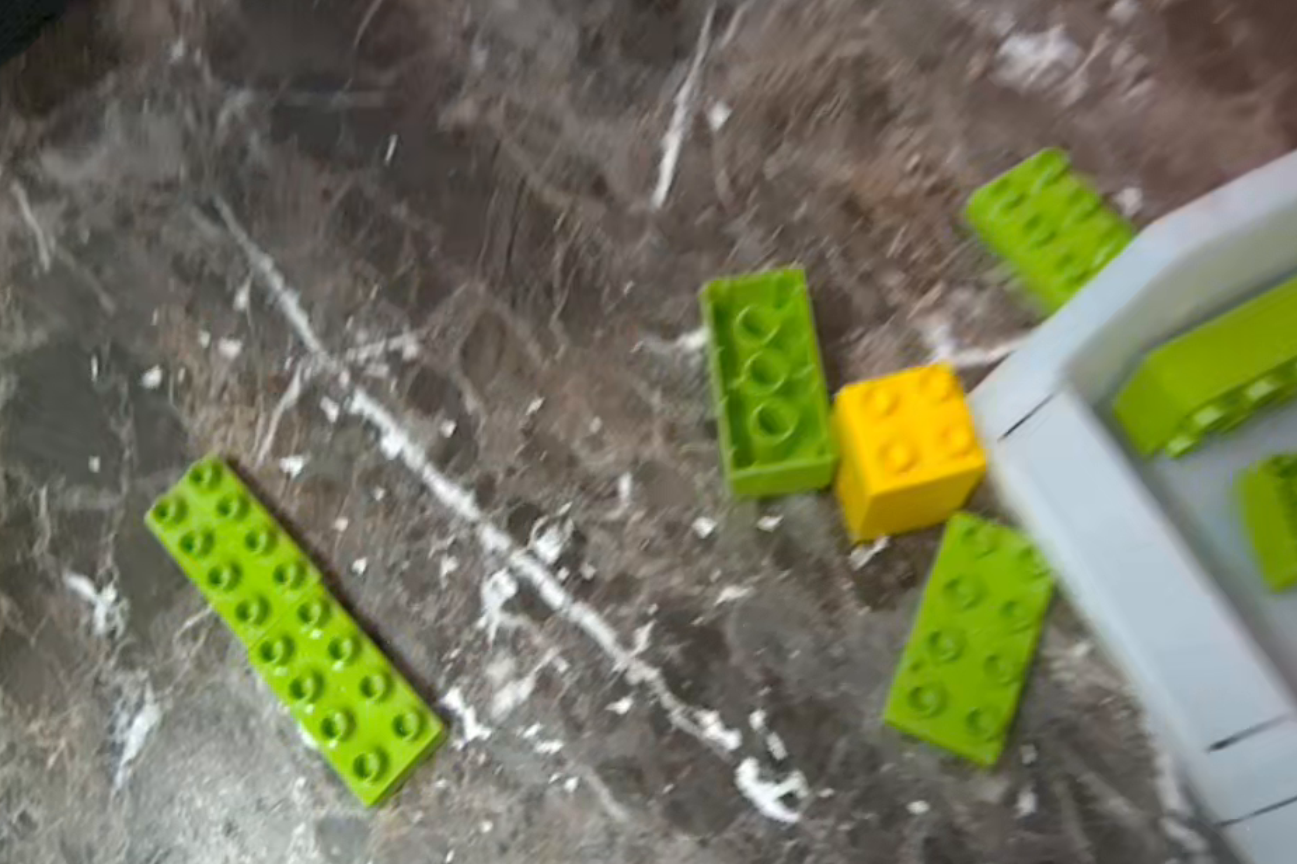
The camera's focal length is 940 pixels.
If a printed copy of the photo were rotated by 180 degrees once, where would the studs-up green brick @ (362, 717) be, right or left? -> right
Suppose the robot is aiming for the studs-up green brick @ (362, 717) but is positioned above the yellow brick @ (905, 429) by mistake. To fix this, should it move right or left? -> left
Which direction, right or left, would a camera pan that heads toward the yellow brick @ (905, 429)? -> right
